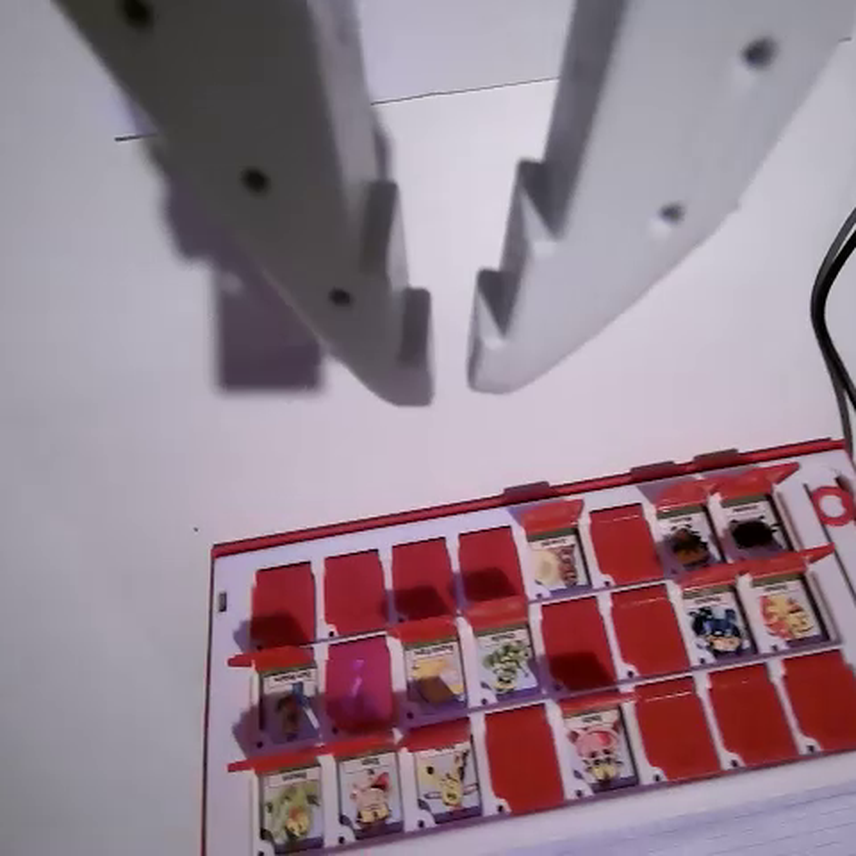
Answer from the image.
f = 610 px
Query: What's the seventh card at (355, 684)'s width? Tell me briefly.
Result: 0.027m or so.
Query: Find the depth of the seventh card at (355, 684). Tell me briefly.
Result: 0.261m, roughly.
